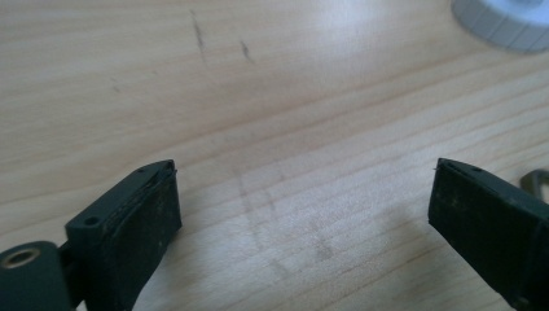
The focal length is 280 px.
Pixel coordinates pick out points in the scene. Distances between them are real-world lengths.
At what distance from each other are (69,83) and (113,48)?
0.027 m

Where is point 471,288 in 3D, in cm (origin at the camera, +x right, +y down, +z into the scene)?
(6.6, 4.4, 9.3)

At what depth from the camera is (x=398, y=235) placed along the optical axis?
0.329 ft

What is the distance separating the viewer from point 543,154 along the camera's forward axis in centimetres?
11.7

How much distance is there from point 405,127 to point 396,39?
56mm

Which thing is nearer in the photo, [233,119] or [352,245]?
[352,245]

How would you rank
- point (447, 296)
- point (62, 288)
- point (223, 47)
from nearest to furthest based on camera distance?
point (62, 288) < point (447, 296) < point (223, 47)

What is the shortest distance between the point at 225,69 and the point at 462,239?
11.5 cm

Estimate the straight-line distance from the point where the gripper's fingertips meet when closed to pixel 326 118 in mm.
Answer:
29

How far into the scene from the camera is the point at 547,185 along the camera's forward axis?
10.7cm

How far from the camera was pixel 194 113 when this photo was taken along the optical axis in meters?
0.122

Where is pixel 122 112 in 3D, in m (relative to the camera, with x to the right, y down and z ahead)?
(-0.066, -0.019, 0.122)

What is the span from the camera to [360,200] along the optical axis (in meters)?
0.106

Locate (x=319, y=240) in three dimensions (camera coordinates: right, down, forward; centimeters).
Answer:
(1.6, 3.0, 9.9)

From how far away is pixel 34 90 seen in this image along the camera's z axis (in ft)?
0.414

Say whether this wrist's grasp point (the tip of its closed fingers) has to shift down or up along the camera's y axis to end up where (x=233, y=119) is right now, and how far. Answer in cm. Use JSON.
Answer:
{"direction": "up", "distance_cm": 2.3}

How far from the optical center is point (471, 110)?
0.416ft

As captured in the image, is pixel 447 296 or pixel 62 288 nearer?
pixel 62 288

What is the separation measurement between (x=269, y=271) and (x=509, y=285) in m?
0.063

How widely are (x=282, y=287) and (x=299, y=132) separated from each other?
6.0 cm

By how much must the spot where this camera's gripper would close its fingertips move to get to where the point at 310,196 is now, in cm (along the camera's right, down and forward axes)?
(0.4, 0.8, -0.7)

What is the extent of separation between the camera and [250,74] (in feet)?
0.438

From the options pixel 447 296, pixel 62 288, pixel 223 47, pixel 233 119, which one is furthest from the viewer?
pixel 223 47

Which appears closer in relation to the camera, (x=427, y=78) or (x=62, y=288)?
(x=62, y=288)

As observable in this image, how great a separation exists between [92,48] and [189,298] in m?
0.128

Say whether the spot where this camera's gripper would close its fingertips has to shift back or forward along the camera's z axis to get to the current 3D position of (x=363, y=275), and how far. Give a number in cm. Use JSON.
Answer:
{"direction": "back", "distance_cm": 2.0}

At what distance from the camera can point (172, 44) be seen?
14.2 cm
